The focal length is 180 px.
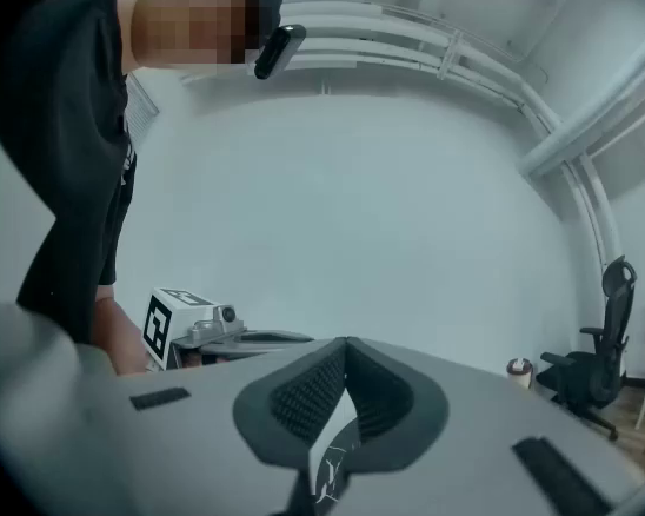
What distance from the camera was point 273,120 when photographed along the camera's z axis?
102.2cm

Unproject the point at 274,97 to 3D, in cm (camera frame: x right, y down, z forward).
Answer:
(-41.0, -124.0, 108.5)

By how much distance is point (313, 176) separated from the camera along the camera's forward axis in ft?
3.004

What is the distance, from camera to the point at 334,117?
101.1cm

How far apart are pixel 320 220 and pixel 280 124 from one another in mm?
776

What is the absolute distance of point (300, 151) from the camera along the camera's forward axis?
37.67 inches

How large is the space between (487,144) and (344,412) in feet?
6.847

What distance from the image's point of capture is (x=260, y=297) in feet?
2.618

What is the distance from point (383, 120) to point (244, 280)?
1331 mm

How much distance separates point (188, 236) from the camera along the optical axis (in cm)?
87.2

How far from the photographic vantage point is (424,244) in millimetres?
820

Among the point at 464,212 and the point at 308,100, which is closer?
the point at 464,212

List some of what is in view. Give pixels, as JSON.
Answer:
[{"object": "small cup", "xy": [519, 368]}, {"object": "chair", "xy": [590, 361]}]

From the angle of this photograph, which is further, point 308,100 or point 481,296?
point 308,100

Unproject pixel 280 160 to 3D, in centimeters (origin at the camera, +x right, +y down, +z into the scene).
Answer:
(-25.2, -55.8, 94.6)

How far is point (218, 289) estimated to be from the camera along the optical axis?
0.810 meters

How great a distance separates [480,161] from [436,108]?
606 mm
